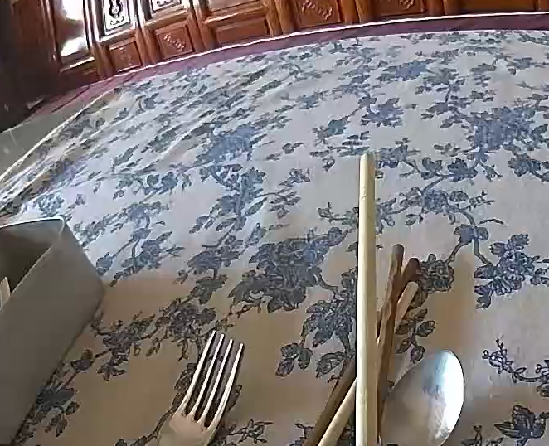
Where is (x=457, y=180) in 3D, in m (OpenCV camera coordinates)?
(0.110, -0.029, 0.300)

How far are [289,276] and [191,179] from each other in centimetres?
16.7

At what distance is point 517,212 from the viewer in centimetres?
25.8

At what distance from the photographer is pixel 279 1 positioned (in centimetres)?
132.6

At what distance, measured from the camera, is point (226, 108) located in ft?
1.787

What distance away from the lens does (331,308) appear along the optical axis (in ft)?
0.785

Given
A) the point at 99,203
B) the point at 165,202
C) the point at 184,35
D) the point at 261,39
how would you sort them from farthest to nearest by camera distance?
the point at 184,35 > the point at 261,39 > the point at 99,203 > the point at 165,202

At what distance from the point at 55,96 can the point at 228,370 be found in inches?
76.51

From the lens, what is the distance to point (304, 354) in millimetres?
222

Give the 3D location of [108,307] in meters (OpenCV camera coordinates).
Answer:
(-0.105, 0.048, 0.306)

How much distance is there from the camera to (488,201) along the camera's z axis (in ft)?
0.900

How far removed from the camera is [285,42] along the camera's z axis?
4.071 feet

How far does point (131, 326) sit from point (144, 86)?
23.14 inches

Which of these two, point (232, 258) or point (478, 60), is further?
point (478, 60)

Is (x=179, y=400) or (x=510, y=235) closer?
(x=179, y=400)

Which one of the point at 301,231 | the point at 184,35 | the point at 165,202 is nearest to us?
the point at 301,231

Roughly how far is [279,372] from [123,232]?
211 mm

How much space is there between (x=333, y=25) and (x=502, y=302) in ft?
3.981

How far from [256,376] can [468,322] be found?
9.7 centimetres

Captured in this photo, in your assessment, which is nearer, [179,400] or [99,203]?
[179,400]

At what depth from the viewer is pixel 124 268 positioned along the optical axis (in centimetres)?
33.6

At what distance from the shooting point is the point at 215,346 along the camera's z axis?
242mm

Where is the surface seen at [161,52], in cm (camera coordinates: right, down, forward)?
(-37.6, -56.0, 157.4)
